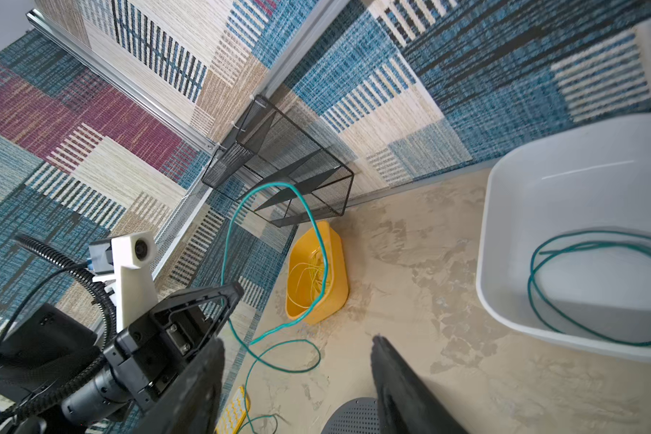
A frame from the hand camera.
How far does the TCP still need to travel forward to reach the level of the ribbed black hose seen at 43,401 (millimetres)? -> 62
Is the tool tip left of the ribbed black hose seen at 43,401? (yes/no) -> no
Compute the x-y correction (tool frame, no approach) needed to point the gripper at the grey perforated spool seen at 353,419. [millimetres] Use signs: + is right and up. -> 78, -295
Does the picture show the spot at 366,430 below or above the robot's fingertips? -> below
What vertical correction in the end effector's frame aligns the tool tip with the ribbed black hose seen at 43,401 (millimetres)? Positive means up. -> -145
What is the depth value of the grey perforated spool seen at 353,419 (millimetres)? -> 332
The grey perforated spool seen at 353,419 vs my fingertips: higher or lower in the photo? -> lower
